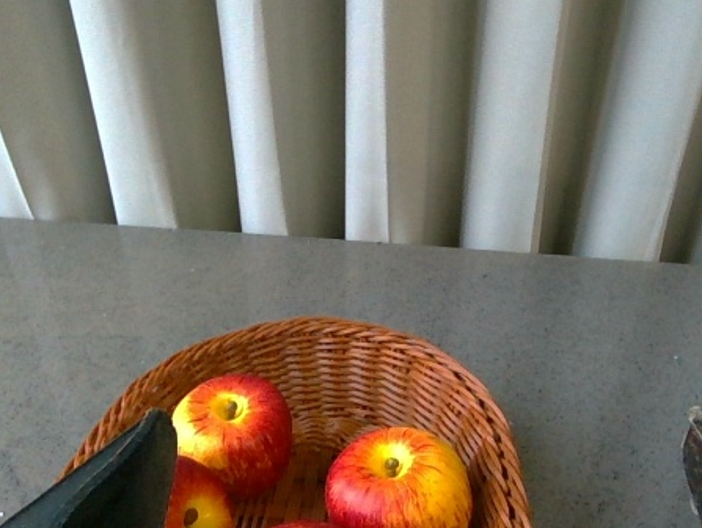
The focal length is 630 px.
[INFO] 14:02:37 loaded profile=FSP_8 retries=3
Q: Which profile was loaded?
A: FSP_8
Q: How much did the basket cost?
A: I can't tell the basket's price from a photo.
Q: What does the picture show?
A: A woven brown basket holding red and yellow apples sits on a grey speckled surface in front of pale curtains, with dark gripper parts at the edges.
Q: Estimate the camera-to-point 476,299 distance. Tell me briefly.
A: Point 476,299 appears at a camera distance of 601 millimeters.
